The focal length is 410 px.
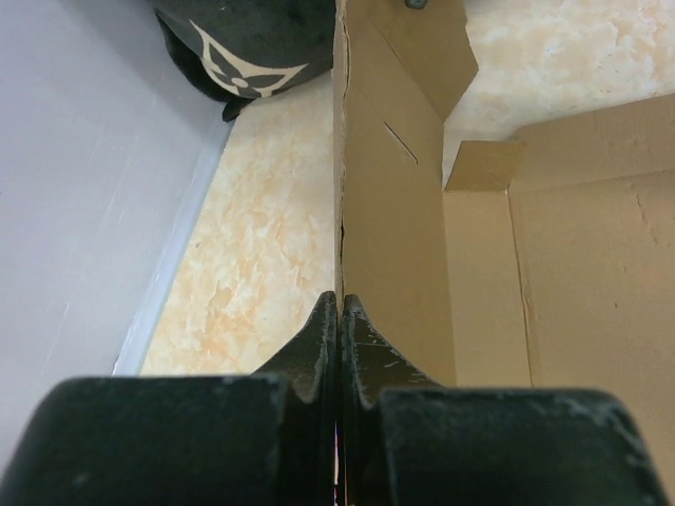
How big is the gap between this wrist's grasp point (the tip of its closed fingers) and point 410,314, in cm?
14.5

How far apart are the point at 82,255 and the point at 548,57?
0.512 meters

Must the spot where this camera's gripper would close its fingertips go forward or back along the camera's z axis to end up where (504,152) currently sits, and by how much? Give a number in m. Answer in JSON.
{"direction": "forward", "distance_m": 0.176}

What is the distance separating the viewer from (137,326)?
511 millimetres

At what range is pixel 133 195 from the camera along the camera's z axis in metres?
0.473

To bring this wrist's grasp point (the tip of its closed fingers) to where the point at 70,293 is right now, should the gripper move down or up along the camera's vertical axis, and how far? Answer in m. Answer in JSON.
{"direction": "down", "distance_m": 0.024}

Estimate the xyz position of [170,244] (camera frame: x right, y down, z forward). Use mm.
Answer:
(-219, -12, 522)

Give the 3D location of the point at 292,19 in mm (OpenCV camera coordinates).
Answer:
(-44, -206, 359)

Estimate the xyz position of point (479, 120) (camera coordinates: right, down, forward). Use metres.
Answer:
(0.131, -0.128, 0.395)

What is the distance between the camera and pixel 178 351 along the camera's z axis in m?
0.478

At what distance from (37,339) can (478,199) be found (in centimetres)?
46.3

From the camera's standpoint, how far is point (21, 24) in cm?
35.2

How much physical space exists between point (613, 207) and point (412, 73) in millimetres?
195

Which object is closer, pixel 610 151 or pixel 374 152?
pixel 374 152

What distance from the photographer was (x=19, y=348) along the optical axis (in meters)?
0.409

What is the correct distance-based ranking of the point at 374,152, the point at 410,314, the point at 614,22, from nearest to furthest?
the point at 374,152, the point at 410,314, the point at 614,22

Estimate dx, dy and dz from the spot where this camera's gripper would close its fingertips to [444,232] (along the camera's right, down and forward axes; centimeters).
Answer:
(9.2, -3.8, 22.6)

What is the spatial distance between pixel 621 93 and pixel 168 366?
1.752ft

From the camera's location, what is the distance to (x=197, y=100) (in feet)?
1.690

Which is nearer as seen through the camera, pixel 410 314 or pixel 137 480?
pixel 137 480

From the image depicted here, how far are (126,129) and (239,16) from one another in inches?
7.44

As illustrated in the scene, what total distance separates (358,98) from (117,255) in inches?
14.73

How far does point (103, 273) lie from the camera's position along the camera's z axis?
0.466 m

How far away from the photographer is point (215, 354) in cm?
45.6

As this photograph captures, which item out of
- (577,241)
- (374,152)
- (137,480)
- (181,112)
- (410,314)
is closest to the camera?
(137,480)

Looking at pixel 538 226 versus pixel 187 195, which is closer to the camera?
pixel 538 226

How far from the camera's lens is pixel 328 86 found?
0.480 meters
